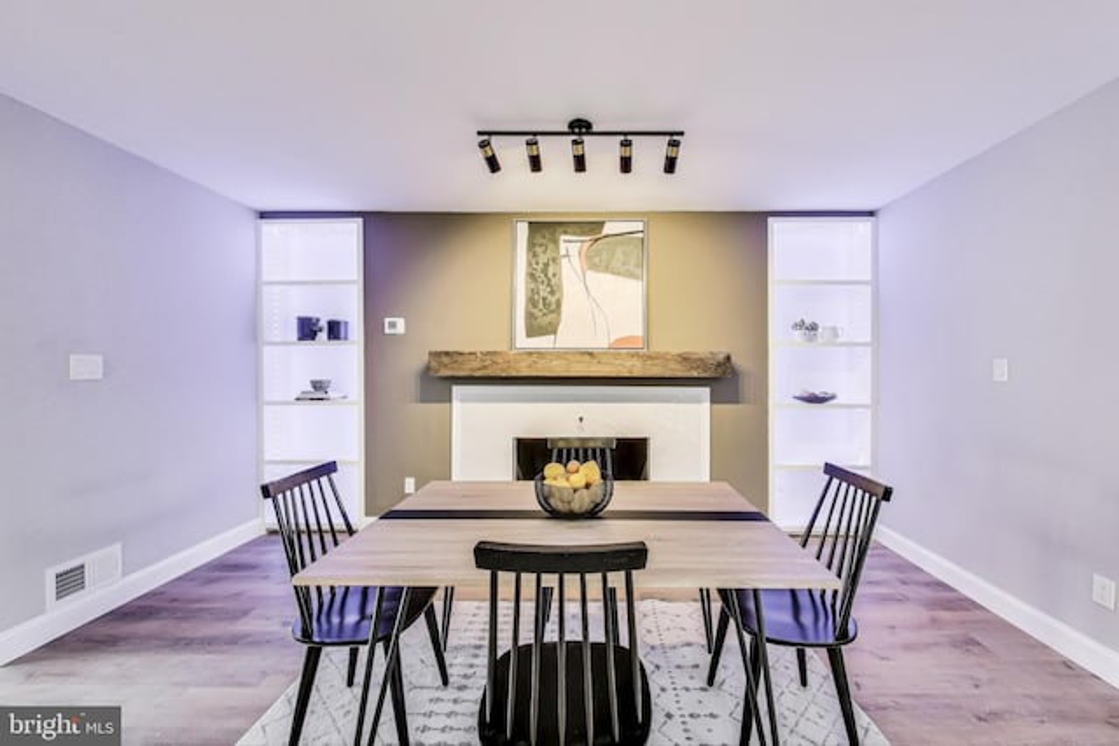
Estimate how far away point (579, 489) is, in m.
1.861
